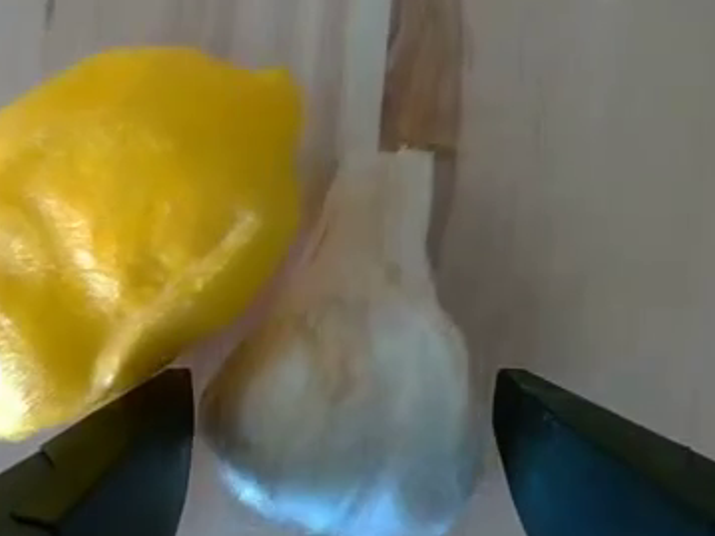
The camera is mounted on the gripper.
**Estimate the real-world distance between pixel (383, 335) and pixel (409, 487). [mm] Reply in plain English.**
From pixel (383, 335) to pixel (409, 487) it is 22 millimetres.

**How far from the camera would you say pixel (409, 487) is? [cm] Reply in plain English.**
Relative to the camera, pixel (409, 487) sits at a depth of 9.1 centimetres.

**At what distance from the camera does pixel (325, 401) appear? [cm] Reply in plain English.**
The camera is separated from pixel (325, 401) by 8.9 centimetres.

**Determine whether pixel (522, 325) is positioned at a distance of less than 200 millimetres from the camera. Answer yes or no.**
yes

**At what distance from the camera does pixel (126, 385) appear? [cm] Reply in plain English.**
Pixel (126, 385) sits 7.9 centimetres from the camera.

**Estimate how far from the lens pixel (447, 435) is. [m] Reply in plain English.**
Pixel (447, 435) appears at a camera distance of 0.093 metres.

